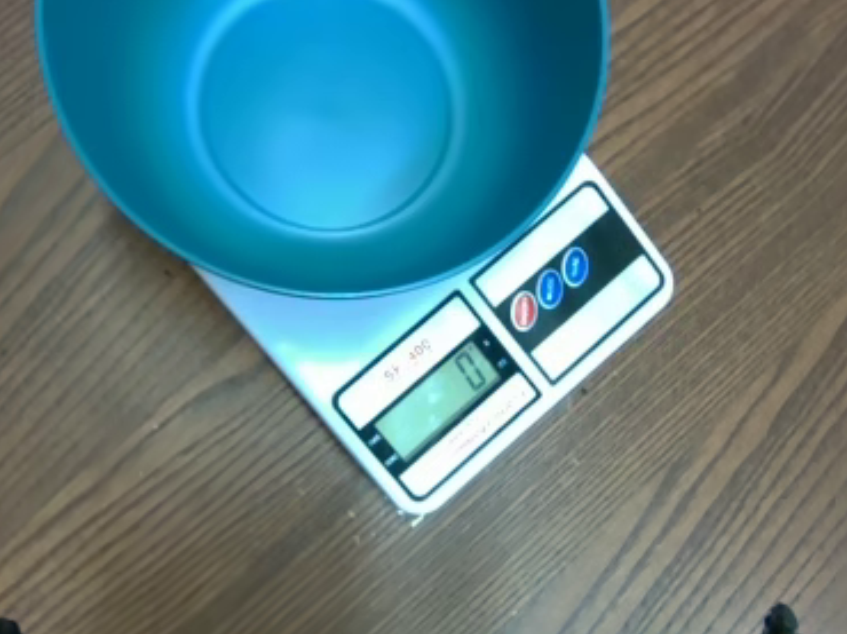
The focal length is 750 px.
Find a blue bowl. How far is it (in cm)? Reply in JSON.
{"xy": [333, 133], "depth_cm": 27.7}
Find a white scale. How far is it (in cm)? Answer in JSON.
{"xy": [433, 367], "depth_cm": 29.6}
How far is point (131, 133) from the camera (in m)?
0.246
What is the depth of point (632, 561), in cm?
32.0
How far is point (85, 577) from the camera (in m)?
0.296
